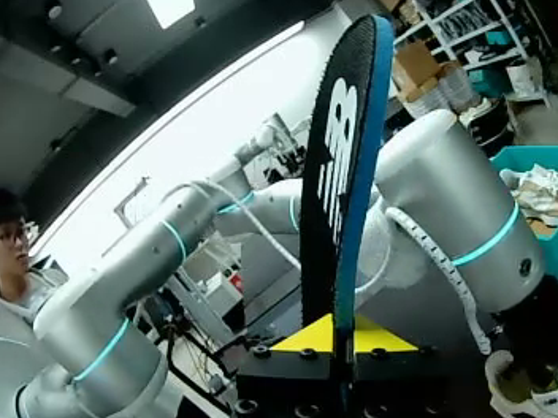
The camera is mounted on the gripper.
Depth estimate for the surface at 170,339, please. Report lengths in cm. I'd say 194.7 cm.
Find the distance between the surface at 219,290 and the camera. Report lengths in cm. Maybe 288.4 cm.
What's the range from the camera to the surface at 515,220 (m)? Around 0.232 m.
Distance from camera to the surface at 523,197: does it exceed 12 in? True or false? True.
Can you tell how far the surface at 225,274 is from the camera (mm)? The surface at 225,274 sits about 3278 mm away.
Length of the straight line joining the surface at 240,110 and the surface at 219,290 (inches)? It comes to 107.4 in.
